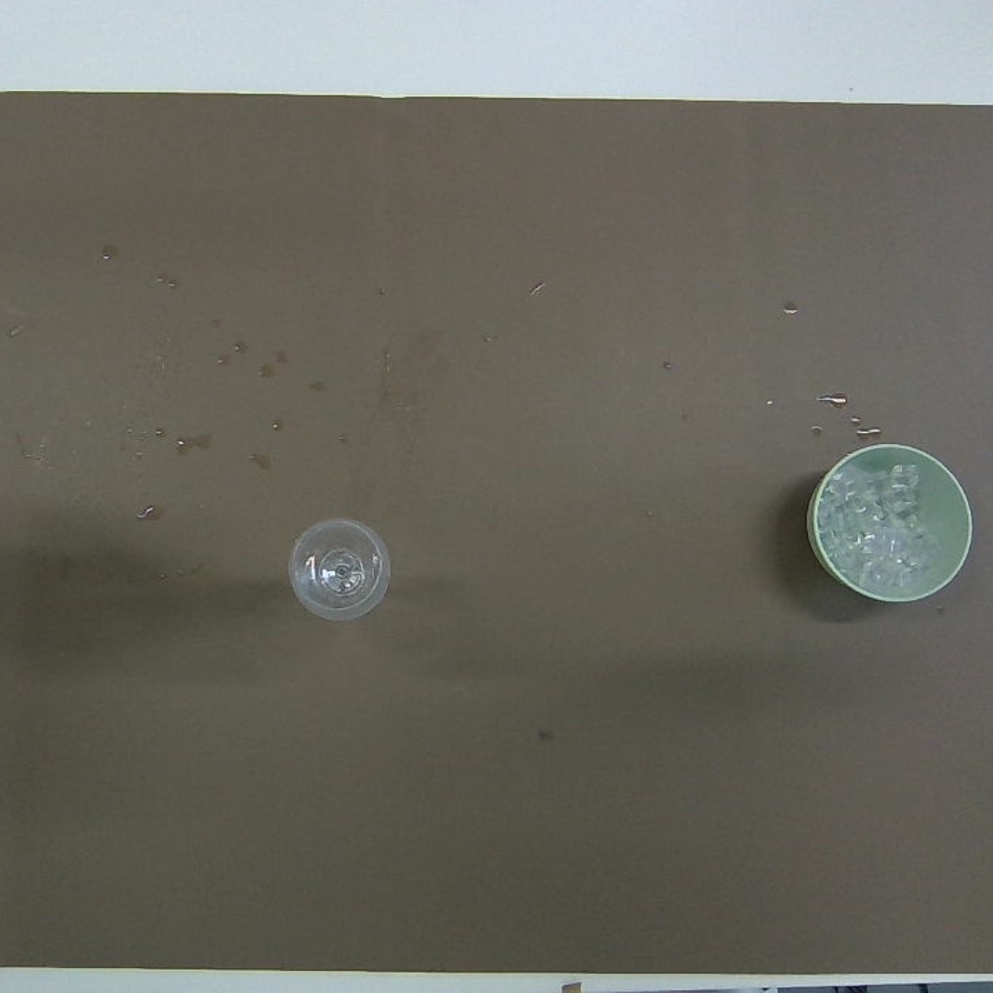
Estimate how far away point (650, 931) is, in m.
0.815
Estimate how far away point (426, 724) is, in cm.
83.8
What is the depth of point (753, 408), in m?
0.871
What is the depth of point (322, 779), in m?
0.831
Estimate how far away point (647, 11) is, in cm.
91.6
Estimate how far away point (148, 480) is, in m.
0.858
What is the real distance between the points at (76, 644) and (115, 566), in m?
0.078
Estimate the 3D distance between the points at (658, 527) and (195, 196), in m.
0.526
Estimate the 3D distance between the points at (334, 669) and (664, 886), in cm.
34.0
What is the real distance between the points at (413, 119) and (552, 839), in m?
0.669
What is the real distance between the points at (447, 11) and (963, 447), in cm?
63.0
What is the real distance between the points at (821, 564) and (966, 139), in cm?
43.5
